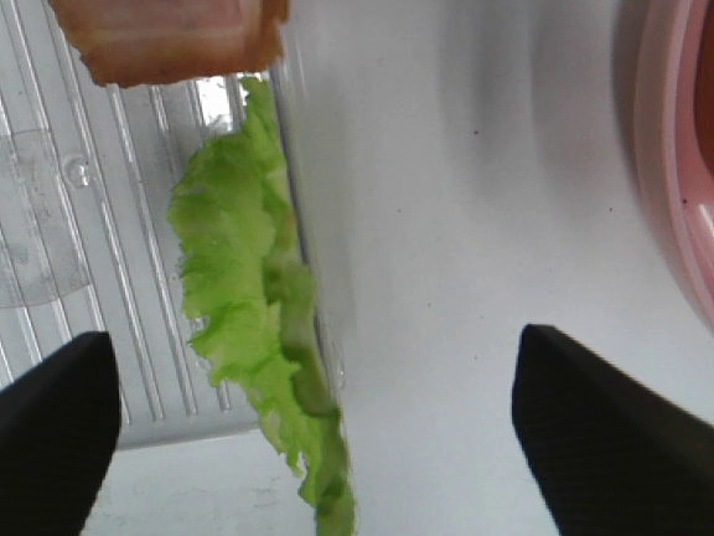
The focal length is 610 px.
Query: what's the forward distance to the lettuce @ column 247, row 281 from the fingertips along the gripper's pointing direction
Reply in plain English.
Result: About 58 millimetres, forward only.
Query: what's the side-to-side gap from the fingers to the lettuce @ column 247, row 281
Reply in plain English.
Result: 19 millimetres to the left, more or less.
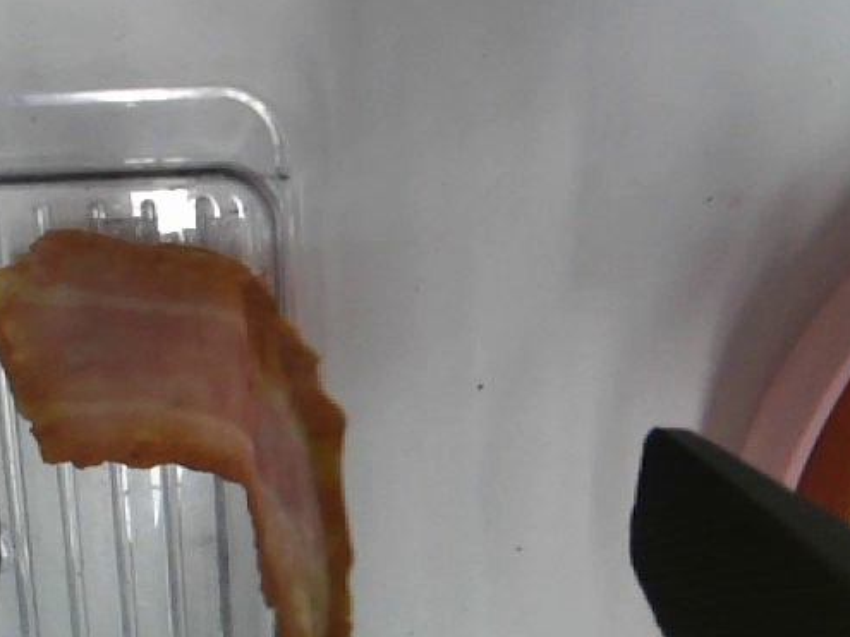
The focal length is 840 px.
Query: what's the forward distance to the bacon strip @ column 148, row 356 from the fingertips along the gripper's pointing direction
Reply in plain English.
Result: About 55 millimetres, forward only.
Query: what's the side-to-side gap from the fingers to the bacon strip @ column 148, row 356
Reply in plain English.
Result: 33 millimetres to the left, more or less.
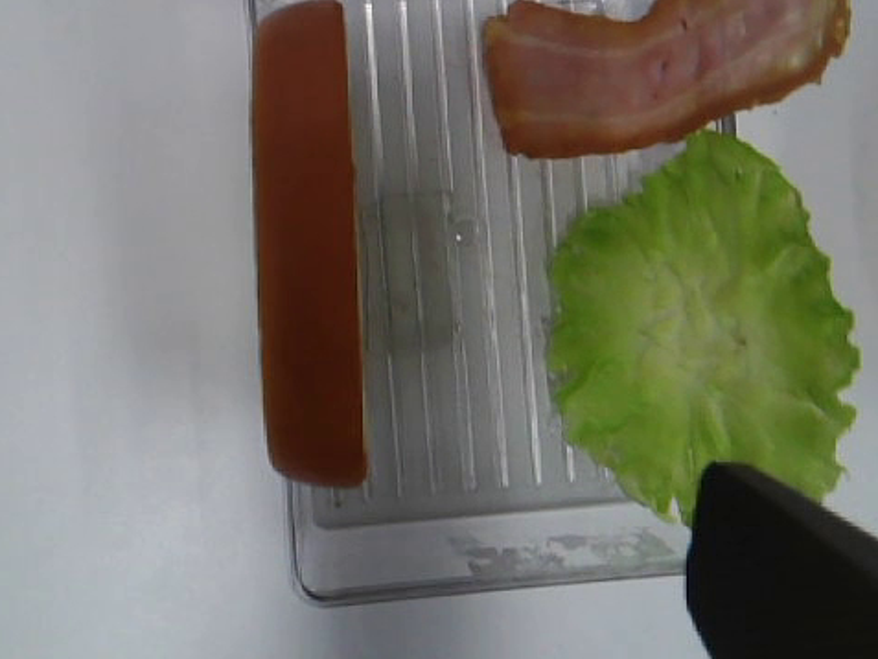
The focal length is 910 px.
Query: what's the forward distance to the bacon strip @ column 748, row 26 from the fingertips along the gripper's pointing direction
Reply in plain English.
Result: About 146 millimetres, forward only.
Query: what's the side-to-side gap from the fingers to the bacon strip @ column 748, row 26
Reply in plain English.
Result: 112 millimetres to the right, more or less.
